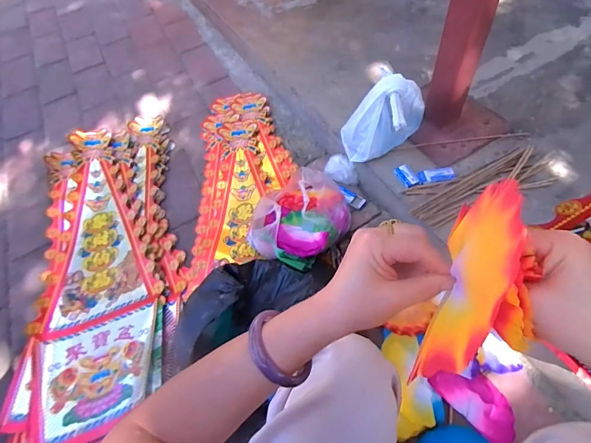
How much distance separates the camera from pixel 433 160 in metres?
0.935

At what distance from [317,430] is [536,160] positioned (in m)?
0.853

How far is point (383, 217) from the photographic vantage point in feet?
3.241

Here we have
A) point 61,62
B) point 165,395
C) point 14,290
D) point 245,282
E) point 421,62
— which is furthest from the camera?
point 61,62

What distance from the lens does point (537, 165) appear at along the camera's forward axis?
34.27 inches

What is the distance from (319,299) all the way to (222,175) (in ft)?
2.988

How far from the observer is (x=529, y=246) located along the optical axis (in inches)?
9.29

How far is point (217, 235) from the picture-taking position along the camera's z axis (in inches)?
40.98

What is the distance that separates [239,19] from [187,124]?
1.981 ft

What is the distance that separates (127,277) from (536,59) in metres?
1.449

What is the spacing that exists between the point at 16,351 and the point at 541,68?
173.6cm

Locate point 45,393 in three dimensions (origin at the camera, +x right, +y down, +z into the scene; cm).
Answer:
(-53.8, 36.7, 85.4)

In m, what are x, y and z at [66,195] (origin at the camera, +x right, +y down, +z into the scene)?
(-0.708, -0.089, 1.170)

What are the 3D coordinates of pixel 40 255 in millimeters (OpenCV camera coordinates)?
(-741, 92, 1120)

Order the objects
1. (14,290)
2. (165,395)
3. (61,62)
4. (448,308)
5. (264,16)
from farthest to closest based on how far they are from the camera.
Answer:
1. (61,62)
2. (264,16)
3. (14,290)
4. (165,395)
5. (448,308)

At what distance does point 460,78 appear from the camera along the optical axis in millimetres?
848

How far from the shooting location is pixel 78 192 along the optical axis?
117.1 cm

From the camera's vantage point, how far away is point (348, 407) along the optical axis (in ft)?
1.380

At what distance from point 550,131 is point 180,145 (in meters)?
1.175

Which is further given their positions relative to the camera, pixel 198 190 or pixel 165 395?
pixel 198 190

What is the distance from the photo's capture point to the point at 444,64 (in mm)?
850

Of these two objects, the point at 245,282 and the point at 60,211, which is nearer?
the point at 245,282

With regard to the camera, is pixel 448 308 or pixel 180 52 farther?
pixel 180 52
